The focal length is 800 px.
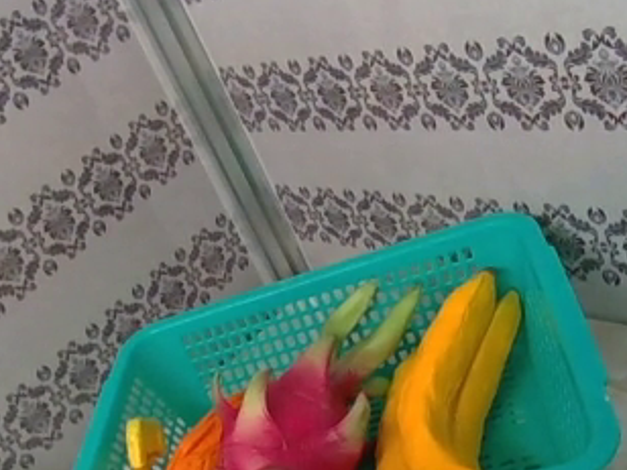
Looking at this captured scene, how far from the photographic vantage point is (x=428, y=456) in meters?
0.499

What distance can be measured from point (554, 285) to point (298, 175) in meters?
0.327

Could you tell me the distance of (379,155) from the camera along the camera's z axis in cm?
69.5

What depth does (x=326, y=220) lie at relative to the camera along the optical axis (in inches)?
31.64

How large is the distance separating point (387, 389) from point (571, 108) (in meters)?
0.236

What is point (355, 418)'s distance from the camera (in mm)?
533

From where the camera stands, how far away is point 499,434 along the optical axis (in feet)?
1.866

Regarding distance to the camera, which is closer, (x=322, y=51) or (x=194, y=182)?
(x=322, y=51)

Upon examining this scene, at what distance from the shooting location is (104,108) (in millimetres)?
724

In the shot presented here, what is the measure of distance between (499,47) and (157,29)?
33.1 cm

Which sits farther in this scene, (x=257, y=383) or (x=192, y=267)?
(x=192, y=267)

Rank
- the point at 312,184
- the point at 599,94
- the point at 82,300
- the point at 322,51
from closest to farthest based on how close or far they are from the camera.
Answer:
the point at 599,94
the point at 322,51
the point at 82,300
the point at 312,184

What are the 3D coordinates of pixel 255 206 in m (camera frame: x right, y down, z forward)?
(-0.061, -0.029, 0.834)

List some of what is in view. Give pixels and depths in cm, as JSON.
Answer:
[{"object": "dragon fruit", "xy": [290, 444], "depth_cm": 51.6}]

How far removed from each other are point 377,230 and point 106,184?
0.839 feet

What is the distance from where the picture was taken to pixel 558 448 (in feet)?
1.699

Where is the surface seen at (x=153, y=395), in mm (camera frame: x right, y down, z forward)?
(-134, 134, 656)

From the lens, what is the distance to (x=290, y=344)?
66.0 centimetres
